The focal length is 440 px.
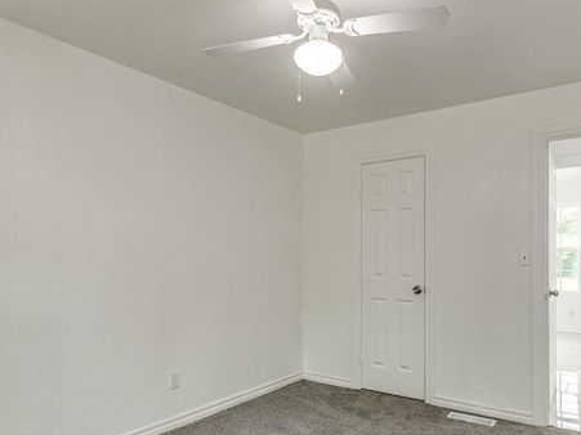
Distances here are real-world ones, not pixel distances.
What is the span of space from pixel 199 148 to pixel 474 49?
78.7 inches

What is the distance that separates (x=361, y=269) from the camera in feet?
12.9

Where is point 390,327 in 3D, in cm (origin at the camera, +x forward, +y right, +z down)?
(372, 87, 96)

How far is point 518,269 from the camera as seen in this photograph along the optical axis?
10.1 feet

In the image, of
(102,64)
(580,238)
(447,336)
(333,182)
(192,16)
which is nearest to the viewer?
(192,16)

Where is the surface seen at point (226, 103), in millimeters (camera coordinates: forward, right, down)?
(3564, -490, -883)

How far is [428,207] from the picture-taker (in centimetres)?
354

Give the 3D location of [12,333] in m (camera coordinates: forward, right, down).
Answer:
(2.37, -1.41, 0.60)

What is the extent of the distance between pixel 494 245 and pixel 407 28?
81.1 inches

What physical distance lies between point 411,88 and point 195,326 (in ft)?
7.57

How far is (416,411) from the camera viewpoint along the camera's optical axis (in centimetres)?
324

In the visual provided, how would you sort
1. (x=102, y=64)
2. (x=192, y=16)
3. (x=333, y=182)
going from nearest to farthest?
(x=192, y=16) → (x=102, y=64) → (x=333, y=182)

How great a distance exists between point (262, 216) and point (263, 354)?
47.0 inches

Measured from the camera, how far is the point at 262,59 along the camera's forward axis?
273 cm

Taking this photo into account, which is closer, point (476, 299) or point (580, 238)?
point (476, 299)

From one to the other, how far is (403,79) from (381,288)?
1.78 m

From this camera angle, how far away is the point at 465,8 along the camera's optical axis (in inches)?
81.7

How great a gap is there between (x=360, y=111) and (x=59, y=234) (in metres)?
2.32

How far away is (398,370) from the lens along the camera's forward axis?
363 centimetres

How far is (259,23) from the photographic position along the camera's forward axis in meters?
2.31

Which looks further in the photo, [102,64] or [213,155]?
[213,155]

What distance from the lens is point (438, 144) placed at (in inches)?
139

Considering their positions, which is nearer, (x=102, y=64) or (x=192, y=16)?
(x=192, y=16)
